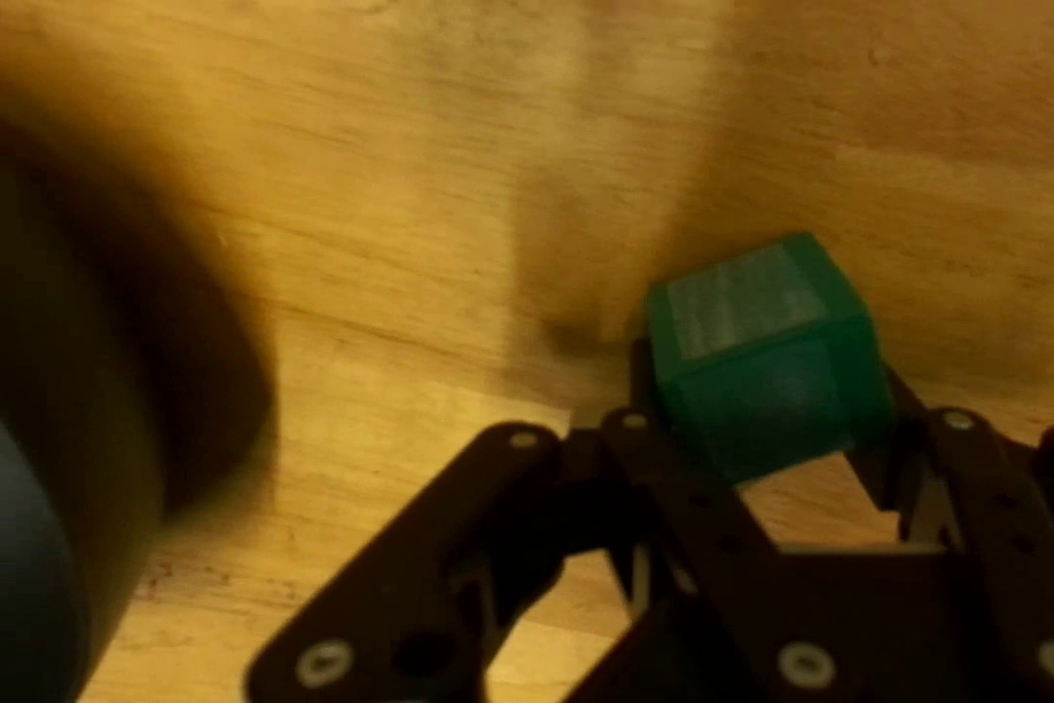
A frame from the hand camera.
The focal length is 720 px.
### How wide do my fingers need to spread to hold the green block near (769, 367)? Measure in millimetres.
I'd put it at 39 millimetres.

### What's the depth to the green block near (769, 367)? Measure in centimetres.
It's about 12.6 centimetres away.

